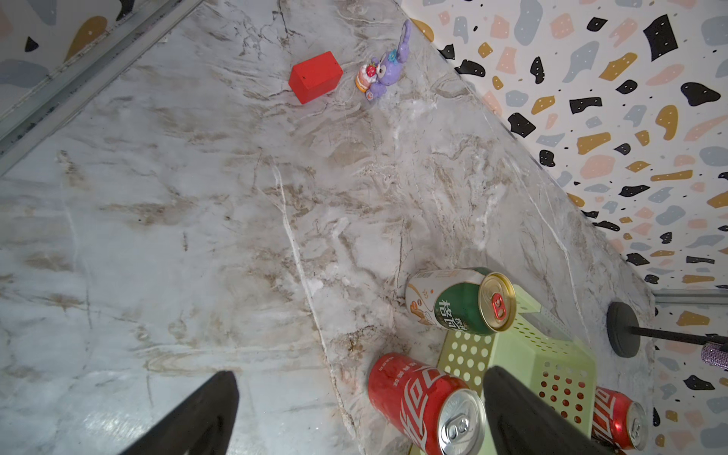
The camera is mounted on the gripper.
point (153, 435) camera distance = 0.064 m
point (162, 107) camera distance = 0.245 m
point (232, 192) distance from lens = 0.262 m
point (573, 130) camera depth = 0.464 m
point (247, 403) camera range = 0.241 m
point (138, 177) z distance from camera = 0.230 m
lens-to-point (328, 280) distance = 0.293 m
